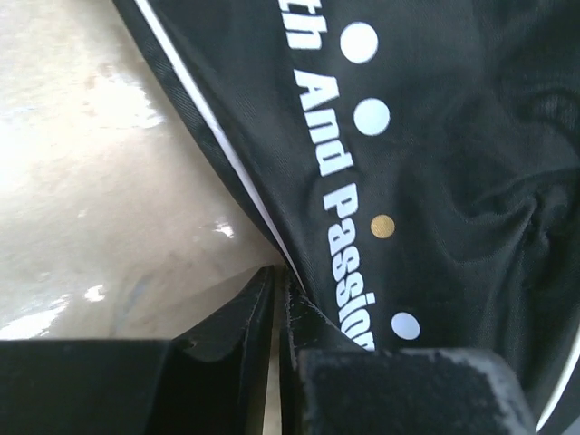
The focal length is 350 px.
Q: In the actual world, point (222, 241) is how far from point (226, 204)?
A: 0.015 m
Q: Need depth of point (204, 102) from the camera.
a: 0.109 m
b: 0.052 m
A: a
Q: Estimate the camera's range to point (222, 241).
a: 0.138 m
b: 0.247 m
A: a
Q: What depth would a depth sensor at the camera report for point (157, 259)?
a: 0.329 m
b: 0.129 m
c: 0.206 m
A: b
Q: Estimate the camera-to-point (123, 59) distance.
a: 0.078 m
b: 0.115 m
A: b
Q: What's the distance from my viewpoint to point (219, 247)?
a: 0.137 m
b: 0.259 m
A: a
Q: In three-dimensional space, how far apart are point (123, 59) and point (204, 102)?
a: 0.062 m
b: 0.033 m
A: b
